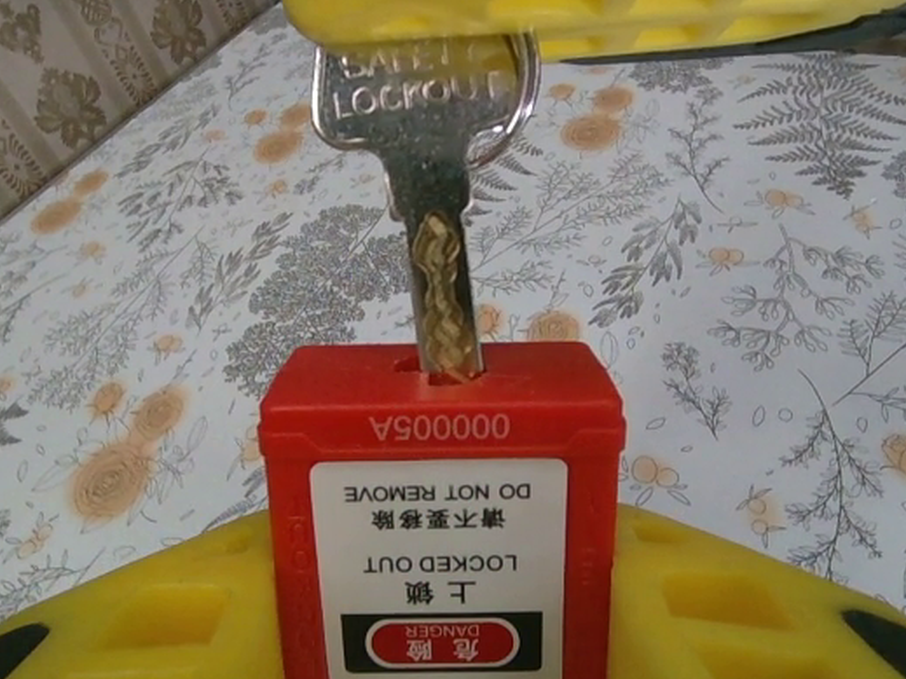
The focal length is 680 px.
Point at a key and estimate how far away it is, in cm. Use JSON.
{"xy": [432, 105], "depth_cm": 7.5}
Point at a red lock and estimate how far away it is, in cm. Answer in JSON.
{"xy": [444, 515], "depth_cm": 7.4}
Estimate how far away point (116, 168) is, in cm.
56.0
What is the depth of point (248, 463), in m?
0.34
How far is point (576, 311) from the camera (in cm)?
36.8
